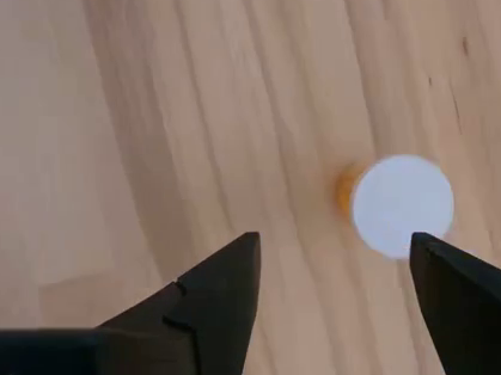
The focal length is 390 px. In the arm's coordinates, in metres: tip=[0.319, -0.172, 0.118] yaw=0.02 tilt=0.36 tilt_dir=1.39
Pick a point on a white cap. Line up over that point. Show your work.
White cap: pixel (403, 203)
Where the gripper would land: (306, 210)
Gap right in the image ~ 0.037 m
Gap up in the image ~ 0.008 m
Image right, in the arm's axes = (cos(yaw), sin(yaw)) = (cos(0.02), sin(0.02)) = (1.000, 0.020)
Image up, in the arm's axes = (-sin(yaw), cos(yaw)) = (-0.020, 1.000)
Move = gap right * image right + gap up * image up = 0.037 * (1.000, 0.020) + 0.008 * (-0.020, 1.000) = (0.037, 0.009) m
Goal = tip + move = (0.319, -0.172) + (0.037, 0.009) = (0.356, -0.163) m
Distance to move = sqrt(0.037**2 + 0.009**2) = 0.038 m
Lined up before the move (within 0.02 m)? 0.038 >= 0.02, so no
